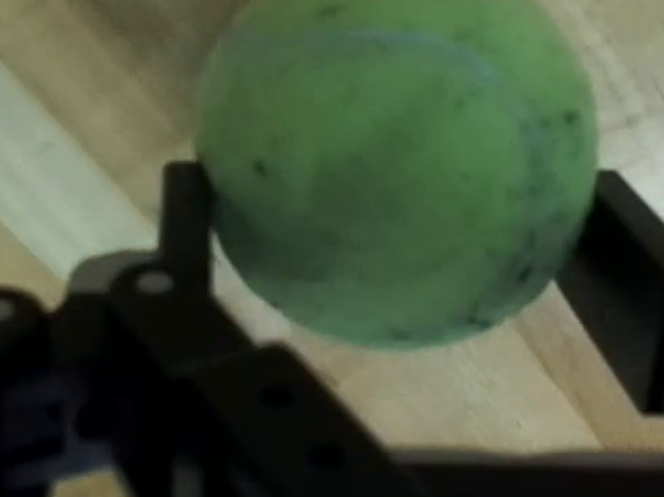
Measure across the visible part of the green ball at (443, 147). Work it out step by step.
Real span ≈ 6.1 cm
Edge pixels: (196, 147), (596, 147)
Span in the image = 596 - 196 = 400 px
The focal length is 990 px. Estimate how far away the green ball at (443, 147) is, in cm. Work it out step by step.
Depth = focal length × real span / span in the image = 990 × 6.1 / 400 = 15.1 cm
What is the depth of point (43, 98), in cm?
20.8
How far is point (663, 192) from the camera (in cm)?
22.5
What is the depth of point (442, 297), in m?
0.149
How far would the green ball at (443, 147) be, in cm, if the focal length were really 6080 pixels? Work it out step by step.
Depth = focal length × real span / span in the image = 6080 × 6.1 / 400 = 92.7 cm
